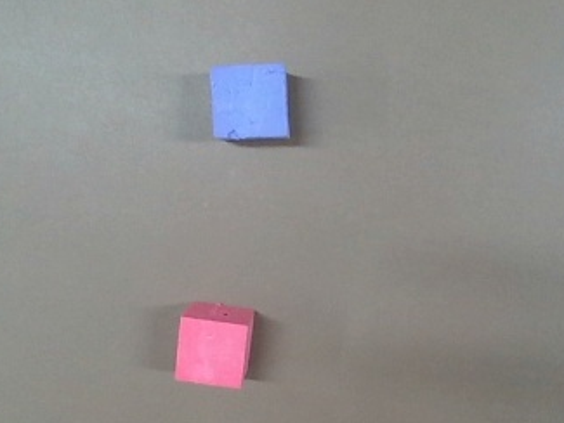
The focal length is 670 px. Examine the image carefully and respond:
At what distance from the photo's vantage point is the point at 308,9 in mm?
618

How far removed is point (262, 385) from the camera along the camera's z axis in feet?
2.113

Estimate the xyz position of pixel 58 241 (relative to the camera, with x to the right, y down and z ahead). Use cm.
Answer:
(-21.0, 3.0, 64.3)

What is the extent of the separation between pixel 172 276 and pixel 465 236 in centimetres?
27.9

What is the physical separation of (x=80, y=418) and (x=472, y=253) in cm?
41.4

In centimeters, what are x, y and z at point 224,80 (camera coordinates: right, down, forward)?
(-4.6, -10.6, 56.9)

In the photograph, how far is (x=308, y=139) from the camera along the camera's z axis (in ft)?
2.052

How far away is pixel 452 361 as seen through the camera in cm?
63.3

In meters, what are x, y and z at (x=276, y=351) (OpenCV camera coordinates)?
(-0.005, 0.135, 0.641)

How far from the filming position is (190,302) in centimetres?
64.2

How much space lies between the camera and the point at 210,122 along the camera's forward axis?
0.629 m

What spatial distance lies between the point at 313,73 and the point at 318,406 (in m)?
0.315

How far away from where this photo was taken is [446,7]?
2.005ft

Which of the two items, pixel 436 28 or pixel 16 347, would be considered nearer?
pixel 436 28

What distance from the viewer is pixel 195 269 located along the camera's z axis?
2.097 feet

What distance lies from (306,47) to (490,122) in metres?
0.180

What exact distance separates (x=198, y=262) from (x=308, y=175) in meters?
0.131

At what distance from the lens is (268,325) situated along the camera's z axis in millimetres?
639

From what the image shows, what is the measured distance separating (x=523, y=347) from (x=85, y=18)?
507mm
